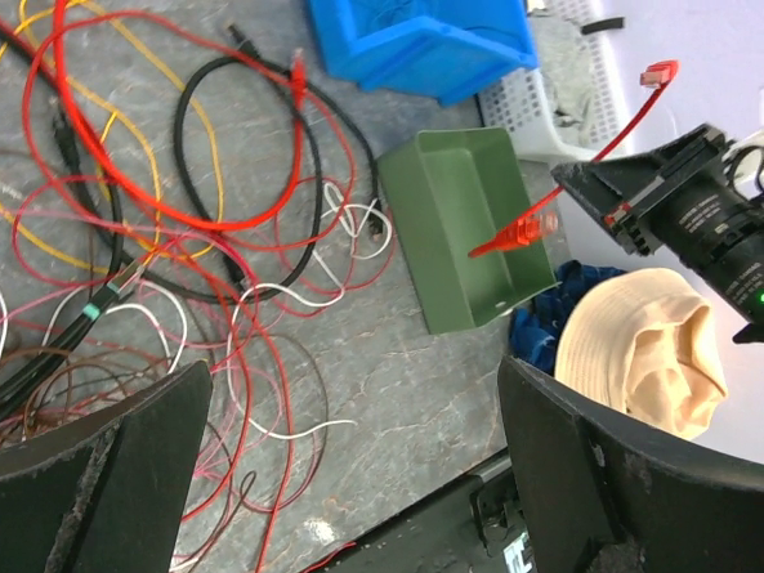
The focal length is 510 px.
Question: How far ahead of your fingertips is the blue bin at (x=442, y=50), counting only the way the gripper faces?
Answer: about 415 mm

Question: Find the left/right offset of the blue bin relative to the tips of the gripper.
Answer: right: 82 mm

